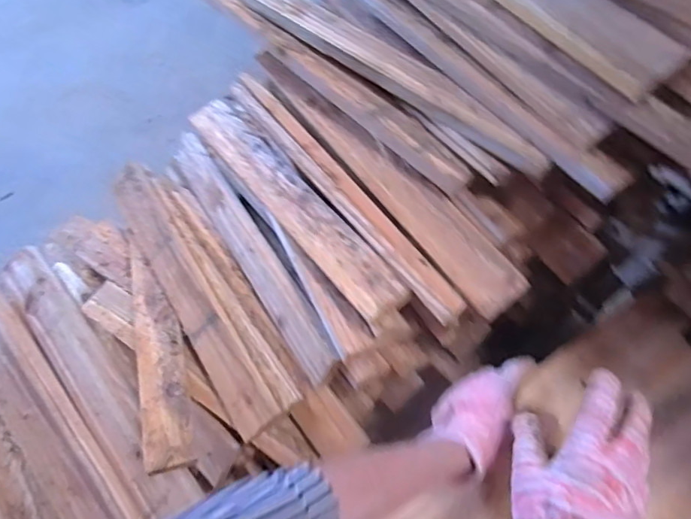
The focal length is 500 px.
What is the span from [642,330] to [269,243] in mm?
491

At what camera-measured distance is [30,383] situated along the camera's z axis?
0.772 m

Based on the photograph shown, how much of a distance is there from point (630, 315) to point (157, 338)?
0.633 m

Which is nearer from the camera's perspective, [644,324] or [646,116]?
[646,116]

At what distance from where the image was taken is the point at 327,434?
0.670 metres

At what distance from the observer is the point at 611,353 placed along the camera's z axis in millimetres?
583

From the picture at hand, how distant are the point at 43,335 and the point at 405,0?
0.761 meters

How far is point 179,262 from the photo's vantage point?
0.762 meters

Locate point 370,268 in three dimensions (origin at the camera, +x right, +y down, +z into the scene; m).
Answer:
(0.030, 0.011, 0.603)

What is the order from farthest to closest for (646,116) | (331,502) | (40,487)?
(40,487)
(646,116)
(331,502)

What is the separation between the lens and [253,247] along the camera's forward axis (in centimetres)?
73.8

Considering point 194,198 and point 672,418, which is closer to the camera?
point 672,418

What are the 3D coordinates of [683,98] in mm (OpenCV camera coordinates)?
(345, -164, 507)

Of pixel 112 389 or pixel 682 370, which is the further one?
pixel 112 389

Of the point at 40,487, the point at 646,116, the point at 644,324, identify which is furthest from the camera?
the point at 40,487

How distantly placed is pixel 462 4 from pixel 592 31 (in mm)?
168

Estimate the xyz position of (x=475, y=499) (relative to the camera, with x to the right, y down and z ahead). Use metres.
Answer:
(0.129, 0.237, 0.499)

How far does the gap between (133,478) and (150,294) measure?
262mm

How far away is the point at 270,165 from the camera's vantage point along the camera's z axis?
2.409 ft

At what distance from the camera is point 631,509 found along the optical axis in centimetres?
39.2

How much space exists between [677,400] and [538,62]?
0.410 m

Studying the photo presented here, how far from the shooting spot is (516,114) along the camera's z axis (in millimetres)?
587

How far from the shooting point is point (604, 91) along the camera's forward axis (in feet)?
1.772
